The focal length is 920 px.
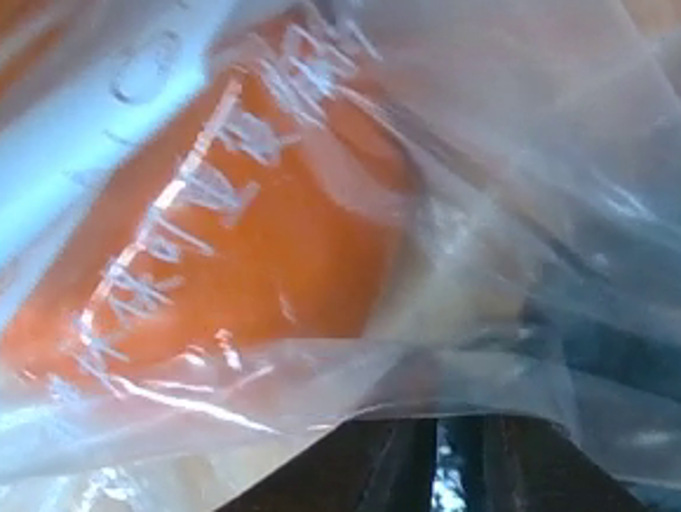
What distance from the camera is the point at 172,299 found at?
0.130 metres

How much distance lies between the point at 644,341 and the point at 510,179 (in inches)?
1.26

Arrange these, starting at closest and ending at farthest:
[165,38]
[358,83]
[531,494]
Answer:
[531,494] < [165,38] < [358,83]

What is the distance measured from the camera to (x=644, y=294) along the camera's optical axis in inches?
5.29

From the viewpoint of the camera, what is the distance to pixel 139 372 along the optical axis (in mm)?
135

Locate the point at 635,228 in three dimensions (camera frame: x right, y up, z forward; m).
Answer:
(0.046, 0.004, 0.137)

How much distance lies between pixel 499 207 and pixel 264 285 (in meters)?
0.037

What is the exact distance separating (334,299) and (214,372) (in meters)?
0.020

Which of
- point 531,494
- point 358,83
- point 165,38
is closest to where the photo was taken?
point 531,494

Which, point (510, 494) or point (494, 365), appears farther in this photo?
point (494, 365)

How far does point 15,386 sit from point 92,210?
30mm

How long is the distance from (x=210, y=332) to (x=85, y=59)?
1.55 inches

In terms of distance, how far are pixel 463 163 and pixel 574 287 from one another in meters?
0.025

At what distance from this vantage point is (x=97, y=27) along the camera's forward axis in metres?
0.119

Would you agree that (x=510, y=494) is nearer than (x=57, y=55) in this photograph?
Yes

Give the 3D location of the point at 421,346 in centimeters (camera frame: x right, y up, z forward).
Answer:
(1.2, -1.3, 13.2)

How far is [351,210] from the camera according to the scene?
133 millimetres

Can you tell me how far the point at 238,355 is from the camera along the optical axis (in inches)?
5.24

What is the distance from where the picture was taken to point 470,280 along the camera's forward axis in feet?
0.449

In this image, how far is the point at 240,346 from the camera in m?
0.133

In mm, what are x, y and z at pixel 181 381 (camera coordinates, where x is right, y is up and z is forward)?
(-22, -18, 135)

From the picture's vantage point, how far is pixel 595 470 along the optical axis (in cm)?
9.2

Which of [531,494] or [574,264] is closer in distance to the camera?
[531,494]
